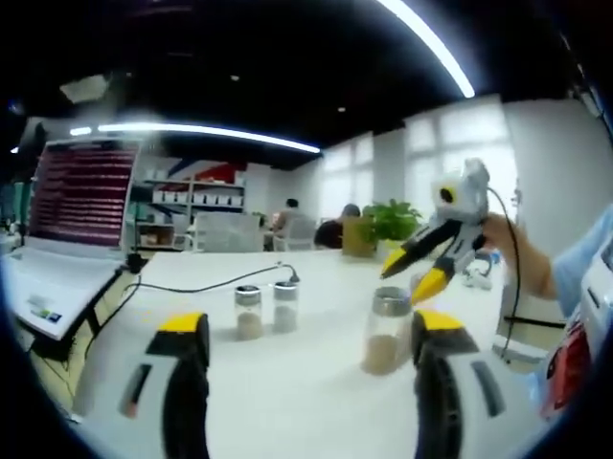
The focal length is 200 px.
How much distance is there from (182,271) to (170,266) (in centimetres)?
9.4

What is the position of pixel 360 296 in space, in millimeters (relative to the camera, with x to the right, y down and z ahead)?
(143, 207, 552)

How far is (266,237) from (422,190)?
2.543 m

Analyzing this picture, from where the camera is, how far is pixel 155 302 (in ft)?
1.125

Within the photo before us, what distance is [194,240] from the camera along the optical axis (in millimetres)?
2094

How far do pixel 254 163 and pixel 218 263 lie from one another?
16.263 ft

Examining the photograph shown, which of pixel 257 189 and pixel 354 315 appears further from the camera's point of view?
pixel 257 189

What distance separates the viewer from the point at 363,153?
11.484 ft

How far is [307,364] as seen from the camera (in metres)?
0.246

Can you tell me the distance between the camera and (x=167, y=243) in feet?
13.042

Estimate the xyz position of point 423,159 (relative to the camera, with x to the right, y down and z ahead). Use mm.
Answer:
(1613, -977, 2441)

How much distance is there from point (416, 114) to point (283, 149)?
3.660m

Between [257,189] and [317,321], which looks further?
[257,189]

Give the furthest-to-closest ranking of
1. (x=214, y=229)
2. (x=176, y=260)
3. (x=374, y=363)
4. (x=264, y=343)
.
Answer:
(x=214, y=229), (x=176, y=260), (x=264, y=343), (x=374, y=363)

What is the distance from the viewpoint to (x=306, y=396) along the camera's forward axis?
0.179m

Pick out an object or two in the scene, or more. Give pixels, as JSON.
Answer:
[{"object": "open laptop", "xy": [67, 220]}, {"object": "white table", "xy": [315, 402]}, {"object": "clear seasoning bottle", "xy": [385, 331]}, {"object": "black cable", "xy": [188, 291]}]

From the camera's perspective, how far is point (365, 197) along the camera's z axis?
3.470m

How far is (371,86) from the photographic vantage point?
7.636 ft
